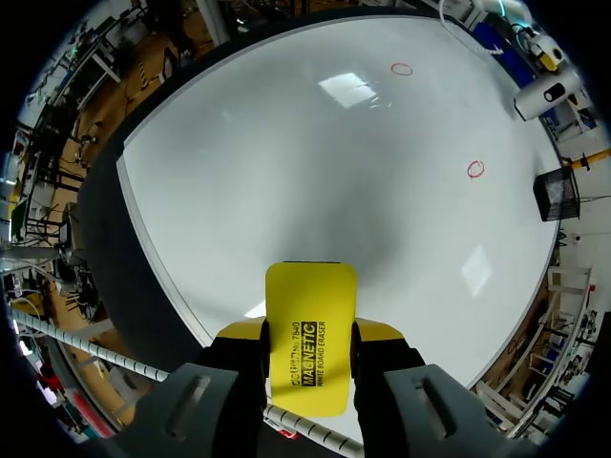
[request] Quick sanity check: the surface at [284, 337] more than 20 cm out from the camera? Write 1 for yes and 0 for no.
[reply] 0
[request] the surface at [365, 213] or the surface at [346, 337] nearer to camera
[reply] the surface at [346, 337]
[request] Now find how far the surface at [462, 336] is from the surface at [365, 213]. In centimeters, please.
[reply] 19.2 cm
